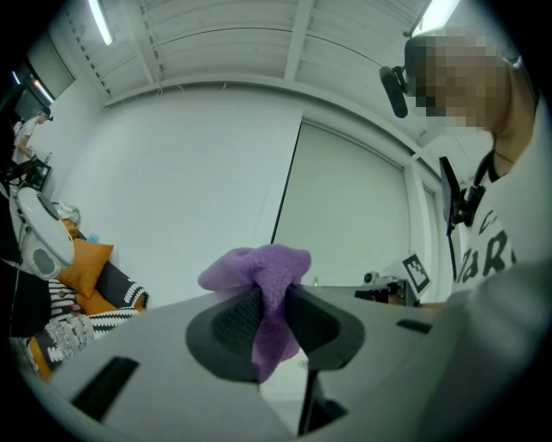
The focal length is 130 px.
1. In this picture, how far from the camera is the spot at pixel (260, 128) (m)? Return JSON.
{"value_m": 0.900}
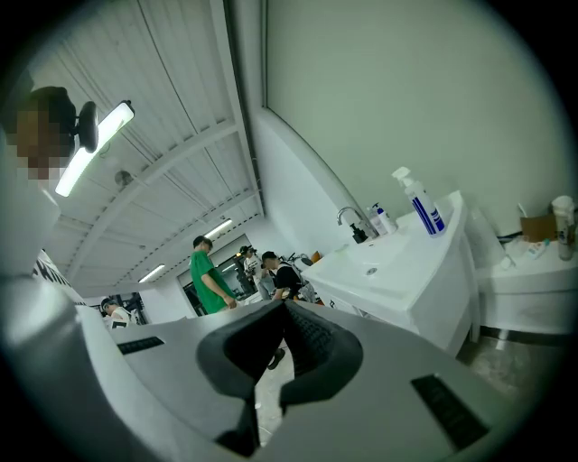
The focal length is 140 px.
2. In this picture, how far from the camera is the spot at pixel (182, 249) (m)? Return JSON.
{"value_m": 3.670}
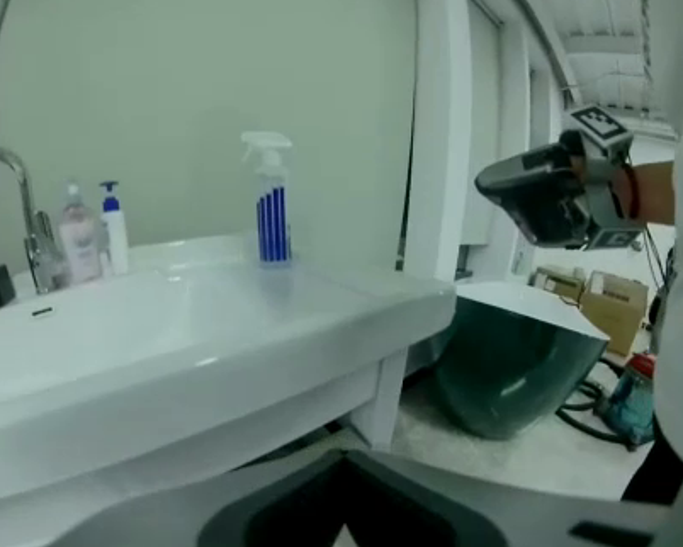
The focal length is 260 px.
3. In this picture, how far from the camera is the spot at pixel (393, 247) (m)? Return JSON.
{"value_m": 1.270}
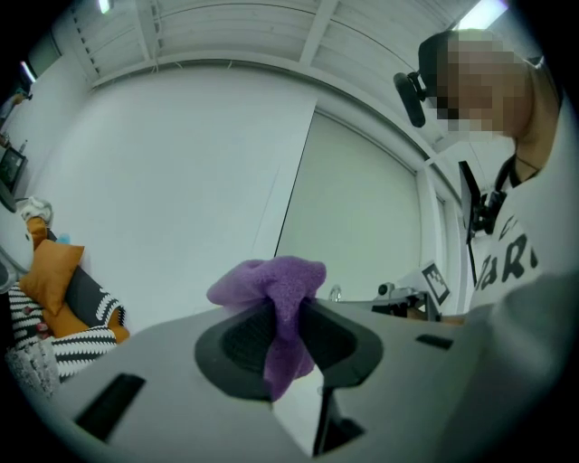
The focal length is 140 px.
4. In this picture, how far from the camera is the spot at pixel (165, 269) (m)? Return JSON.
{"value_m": 0.434}
